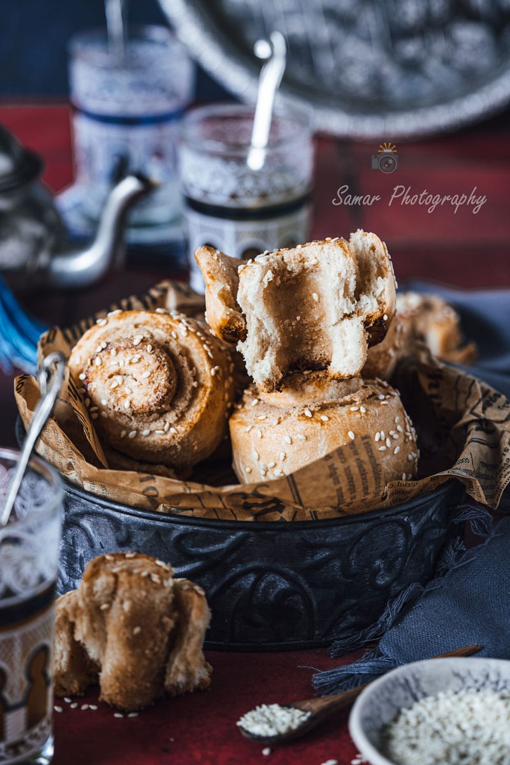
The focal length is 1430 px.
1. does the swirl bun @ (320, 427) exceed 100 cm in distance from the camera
no
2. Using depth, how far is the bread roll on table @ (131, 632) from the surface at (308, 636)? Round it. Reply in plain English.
I get 8 cm.
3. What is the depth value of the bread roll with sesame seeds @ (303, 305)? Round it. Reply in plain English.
That's 55 cm.
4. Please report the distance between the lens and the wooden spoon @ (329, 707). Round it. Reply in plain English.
Close to 49 cm.
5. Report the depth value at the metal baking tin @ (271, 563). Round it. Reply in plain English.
51 cm or so.
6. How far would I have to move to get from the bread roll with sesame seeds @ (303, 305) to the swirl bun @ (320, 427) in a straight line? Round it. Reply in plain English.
Straight line: 5 cm.
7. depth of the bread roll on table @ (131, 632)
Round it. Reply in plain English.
Its depth is about 48 cm.
